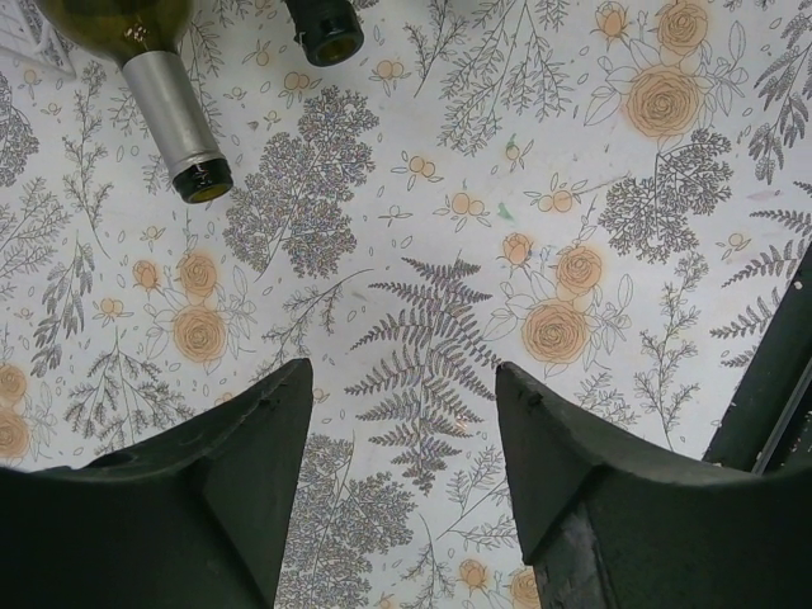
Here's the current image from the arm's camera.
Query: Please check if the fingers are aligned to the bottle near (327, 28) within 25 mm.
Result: No.
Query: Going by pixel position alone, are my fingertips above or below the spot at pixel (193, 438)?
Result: Above.
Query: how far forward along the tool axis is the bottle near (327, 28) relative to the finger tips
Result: 0.16 m.
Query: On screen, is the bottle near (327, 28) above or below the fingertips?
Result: Above.
